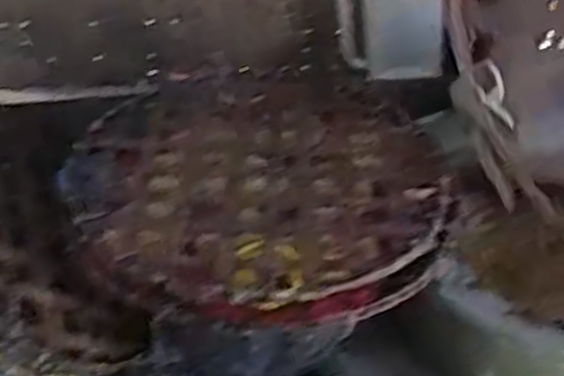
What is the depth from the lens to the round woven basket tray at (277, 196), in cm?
79.2
